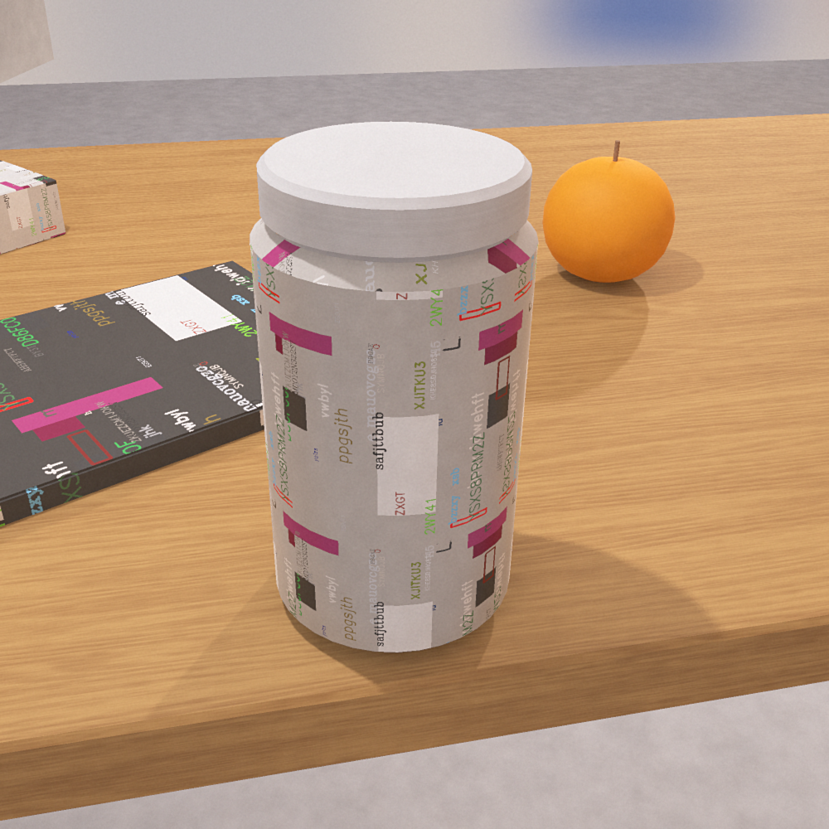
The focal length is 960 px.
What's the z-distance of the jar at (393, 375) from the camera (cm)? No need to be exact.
23 centimeters.
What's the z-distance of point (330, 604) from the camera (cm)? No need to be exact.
27 centimeters.
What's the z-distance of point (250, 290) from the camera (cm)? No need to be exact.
47 centimeters.
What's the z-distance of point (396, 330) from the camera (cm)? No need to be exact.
22 centimeters.
